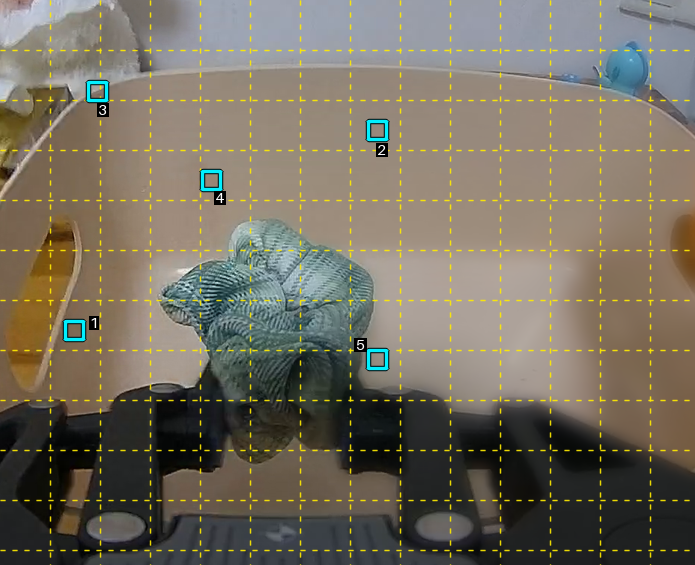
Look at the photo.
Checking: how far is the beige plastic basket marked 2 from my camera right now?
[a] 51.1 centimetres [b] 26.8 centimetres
b
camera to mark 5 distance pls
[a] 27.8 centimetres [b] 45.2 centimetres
a
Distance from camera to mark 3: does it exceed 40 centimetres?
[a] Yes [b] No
b
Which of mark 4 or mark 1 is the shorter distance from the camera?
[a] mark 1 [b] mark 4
a
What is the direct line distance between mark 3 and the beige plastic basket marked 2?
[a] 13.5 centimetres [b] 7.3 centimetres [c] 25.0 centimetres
a
